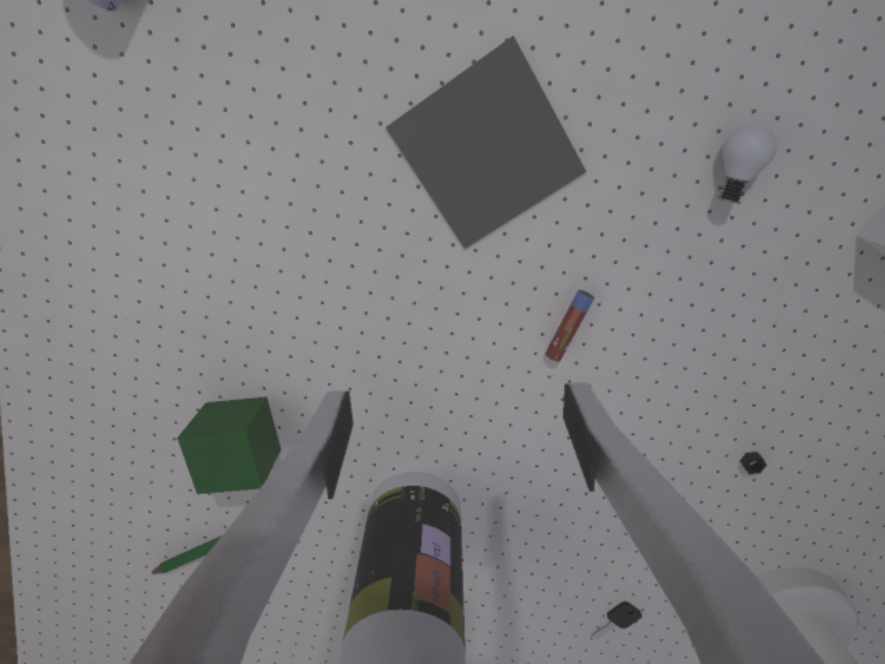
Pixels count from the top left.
Seen from the hand camera, aiming at the bulb calls for a shift up.
To aim directly at the nut, the end effector must shift, in its own camera frame, down.
For the fingers to line up with the battery located at <569, 325>, the hand should shift 68 mm right.
In end-effector coordinates, the vertical delta from the gripper's pointing axis to the key is 282 mm down.
In the gripper's forward direction, the gap from the tips to the block located at <230, 446> measures 117 mm.
The side of the gripper that the tile located at <487, 144> is on is the right.
Depth-wise, along the approach, the nut lies in front of the fingers by 152 mm.
